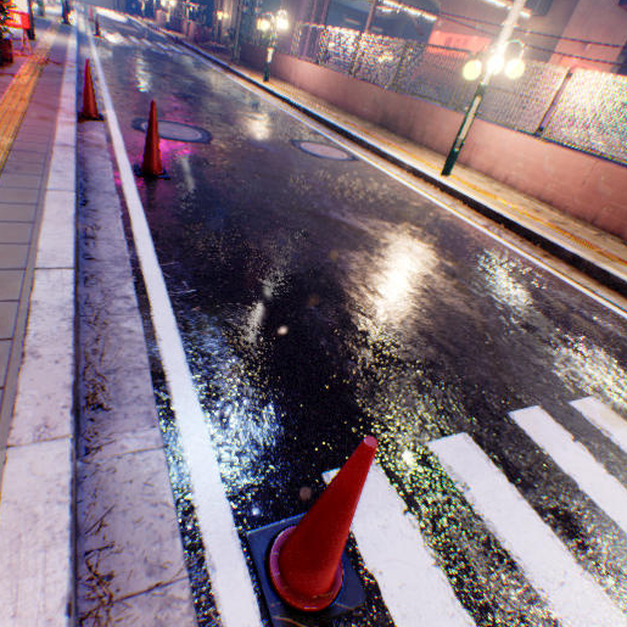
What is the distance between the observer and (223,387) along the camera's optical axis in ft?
7.58

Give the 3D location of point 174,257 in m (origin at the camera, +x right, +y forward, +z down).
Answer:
(-1.24, 3.37, -0.50)

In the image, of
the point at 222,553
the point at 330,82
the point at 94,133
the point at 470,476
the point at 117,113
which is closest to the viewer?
the point at 222,553

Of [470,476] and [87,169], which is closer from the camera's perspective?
[470,476]

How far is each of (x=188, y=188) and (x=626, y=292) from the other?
5.75 m

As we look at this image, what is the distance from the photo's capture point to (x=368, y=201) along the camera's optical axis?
618cm

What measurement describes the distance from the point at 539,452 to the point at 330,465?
1.43m

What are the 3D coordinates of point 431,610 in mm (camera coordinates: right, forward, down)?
(477, 1652, 1214)

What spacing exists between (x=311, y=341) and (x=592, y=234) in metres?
6.51

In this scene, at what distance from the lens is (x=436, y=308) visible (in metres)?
3.81

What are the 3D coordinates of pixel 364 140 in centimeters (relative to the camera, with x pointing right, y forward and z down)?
(123, 959, -426)

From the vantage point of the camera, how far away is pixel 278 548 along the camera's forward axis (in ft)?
5.33

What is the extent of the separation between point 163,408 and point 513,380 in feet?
8.53

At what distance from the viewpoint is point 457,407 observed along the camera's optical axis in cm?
272

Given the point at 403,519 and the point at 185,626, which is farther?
the point at 403,519

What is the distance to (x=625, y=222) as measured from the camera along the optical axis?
6.90 metres

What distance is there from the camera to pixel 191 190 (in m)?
4.75

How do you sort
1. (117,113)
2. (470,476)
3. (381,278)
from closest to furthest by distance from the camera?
(470,476) < (381,278) < (117,113)

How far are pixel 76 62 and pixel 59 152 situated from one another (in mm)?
7411

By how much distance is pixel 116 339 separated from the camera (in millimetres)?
2376

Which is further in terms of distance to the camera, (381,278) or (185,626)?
(381,278)

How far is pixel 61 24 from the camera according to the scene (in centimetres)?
1625

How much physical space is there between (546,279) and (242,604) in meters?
5.19
